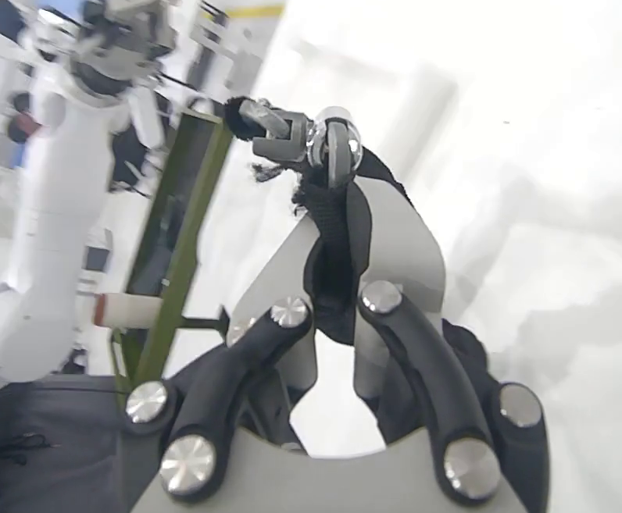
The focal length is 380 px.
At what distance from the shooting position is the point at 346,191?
11.5 cm

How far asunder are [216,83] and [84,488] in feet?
8.62

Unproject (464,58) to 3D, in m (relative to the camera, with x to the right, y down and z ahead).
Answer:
(0.129, -0.166, 0.291)

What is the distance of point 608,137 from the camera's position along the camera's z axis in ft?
0.67

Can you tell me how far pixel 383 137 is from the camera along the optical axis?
30.0cm

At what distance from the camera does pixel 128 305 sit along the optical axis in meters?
0.82

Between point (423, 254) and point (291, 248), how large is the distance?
0.04 metres

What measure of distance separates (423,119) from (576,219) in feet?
0.47

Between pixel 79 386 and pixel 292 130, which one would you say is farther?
pixel 79 386

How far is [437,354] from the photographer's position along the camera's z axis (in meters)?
0.07

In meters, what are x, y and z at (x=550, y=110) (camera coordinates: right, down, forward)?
(0.163, -0.098, 0.233)

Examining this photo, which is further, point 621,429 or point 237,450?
point 621,429

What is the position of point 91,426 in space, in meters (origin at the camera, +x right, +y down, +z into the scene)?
(-0.463, 0.359, 0.838)

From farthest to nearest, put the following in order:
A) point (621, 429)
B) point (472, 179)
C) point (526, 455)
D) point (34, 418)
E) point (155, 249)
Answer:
point (155, 249)
point (34, 418)
point (472, 179)
point (621, 429)
point (526, 455)

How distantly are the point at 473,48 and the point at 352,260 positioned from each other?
27.3 centimetres

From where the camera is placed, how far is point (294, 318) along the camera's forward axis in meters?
0.09

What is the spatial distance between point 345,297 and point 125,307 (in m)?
0.81

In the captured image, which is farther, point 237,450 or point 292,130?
point 292,130

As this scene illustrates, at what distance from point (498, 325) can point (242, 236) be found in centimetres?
38.7

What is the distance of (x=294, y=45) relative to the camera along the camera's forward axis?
1.449 ft

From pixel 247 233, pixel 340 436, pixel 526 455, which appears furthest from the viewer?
pixel 247 233

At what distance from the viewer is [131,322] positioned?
32.32 inches

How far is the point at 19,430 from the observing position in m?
0.78
